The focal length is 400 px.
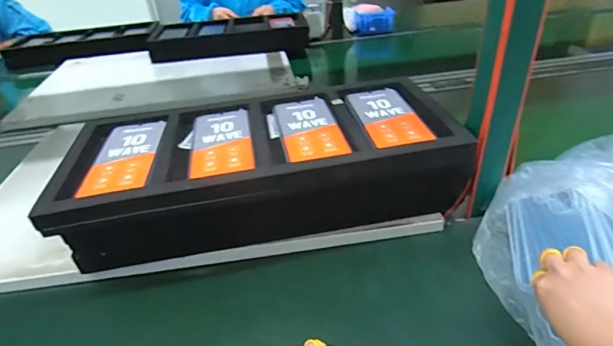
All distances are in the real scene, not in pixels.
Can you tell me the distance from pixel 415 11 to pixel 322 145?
2011 millimetres

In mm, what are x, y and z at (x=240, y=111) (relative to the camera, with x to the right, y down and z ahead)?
(-96, -89, 582)

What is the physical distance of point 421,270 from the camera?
0.502 meters

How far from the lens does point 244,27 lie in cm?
128.9

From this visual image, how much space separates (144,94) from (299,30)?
0.500 metres

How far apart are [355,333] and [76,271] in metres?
0.362

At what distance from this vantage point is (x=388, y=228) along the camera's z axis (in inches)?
21.17

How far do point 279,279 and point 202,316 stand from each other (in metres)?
0.100

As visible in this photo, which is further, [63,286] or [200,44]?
[200,44]

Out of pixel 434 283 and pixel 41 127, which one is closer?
pixel 434 283

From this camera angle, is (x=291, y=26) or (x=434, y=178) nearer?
(x=434, y=178)

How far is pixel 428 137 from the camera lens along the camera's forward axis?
0.484 meters

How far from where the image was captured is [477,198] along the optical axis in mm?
544

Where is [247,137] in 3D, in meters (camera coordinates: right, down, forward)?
(-0.077, -0.046, 0.522)

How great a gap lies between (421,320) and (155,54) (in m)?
1.102

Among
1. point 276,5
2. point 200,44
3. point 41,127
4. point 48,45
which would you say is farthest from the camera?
point 276,5

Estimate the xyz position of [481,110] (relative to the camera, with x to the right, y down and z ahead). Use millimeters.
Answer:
(209, -75, 476)

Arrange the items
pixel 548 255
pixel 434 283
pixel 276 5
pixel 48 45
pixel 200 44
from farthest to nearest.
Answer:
pixel 276 5, pixel 48 45, pixel 200 44, pixel 434 283, pixel 548 255

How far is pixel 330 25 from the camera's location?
132.0cm

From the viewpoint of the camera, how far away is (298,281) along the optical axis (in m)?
0.494

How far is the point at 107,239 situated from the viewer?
469 mm

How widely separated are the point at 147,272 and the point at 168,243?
0.151 feet

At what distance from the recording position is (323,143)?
491 mm
